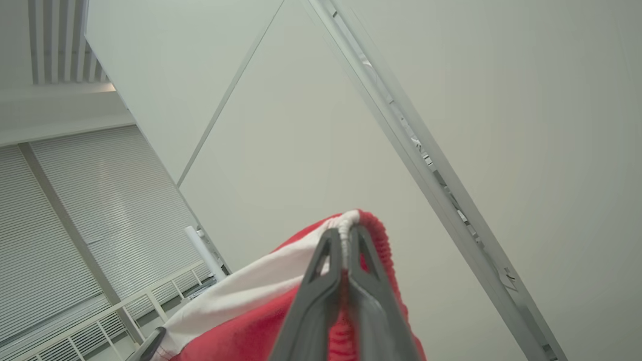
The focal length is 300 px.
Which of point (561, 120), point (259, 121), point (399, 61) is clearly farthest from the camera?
point (259, 121)

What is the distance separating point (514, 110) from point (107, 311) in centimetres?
225.0

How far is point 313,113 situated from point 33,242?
1.94m

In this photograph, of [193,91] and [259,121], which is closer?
[259,121]

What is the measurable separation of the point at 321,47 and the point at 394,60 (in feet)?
0.56

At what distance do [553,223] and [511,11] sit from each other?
1.180 ft

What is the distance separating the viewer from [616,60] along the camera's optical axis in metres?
0.38

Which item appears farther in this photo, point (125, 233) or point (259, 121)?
point (125, 233)

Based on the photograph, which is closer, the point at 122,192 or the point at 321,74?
the point at 321,74

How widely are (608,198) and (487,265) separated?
0.792 feet

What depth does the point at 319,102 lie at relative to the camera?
0.70 meters

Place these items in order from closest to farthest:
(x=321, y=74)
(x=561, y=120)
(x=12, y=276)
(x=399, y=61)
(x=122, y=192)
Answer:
(x=561, y=120) < (x=399, y=61) < (x=321, y=74) < (x=12, y=276) < (x=122, y=192)

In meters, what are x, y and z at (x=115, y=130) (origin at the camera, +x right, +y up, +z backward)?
(-1.401, 0.340, -2.122)

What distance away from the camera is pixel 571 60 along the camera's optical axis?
41.5cm

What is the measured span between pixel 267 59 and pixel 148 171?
69.71 inches

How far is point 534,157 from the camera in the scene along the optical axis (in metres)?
0.48

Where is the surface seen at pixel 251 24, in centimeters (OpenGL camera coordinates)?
(-16.7, 38.0, -74.2)

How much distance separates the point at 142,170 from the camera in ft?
7.01

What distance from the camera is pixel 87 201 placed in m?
1.91

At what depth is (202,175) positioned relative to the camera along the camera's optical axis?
1090mm

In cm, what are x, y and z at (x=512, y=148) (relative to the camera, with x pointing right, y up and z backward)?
(33.6, 5.6, -50.2)

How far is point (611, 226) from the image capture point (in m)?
0.43

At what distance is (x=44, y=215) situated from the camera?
1.78m
